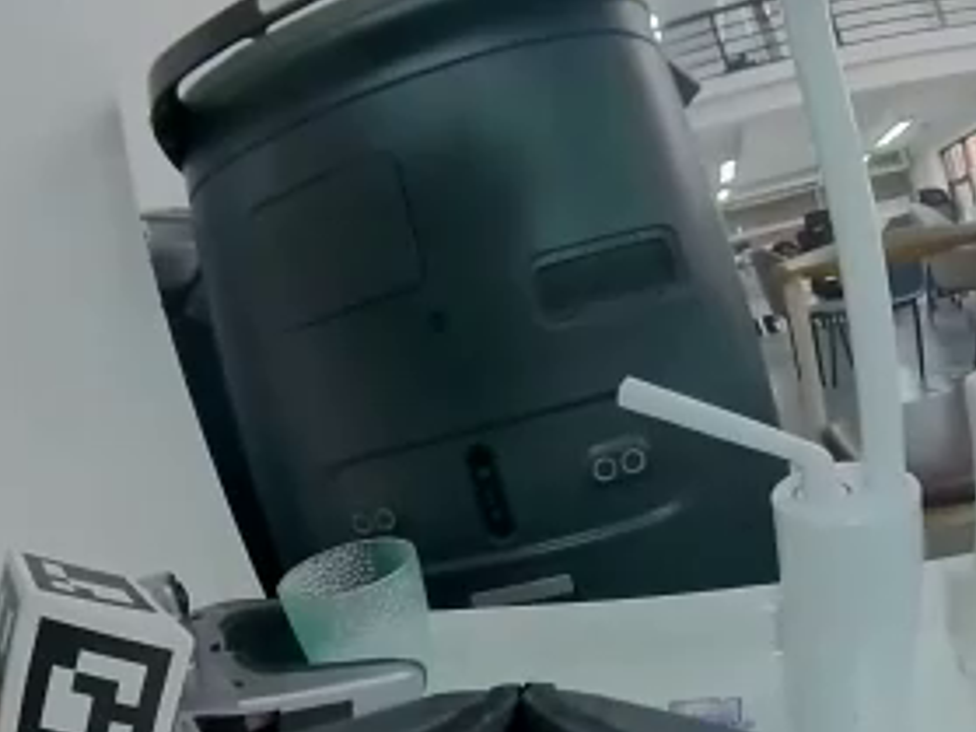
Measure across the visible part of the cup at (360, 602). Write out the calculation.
True span ~ 7.5 cm
Edges: (281, 602), (425, 602)
Span in pixels = 425 - 281 = 144 px
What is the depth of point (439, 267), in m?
0.430
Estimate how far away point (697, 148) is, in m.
0.452
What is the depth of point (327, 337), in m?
0.453
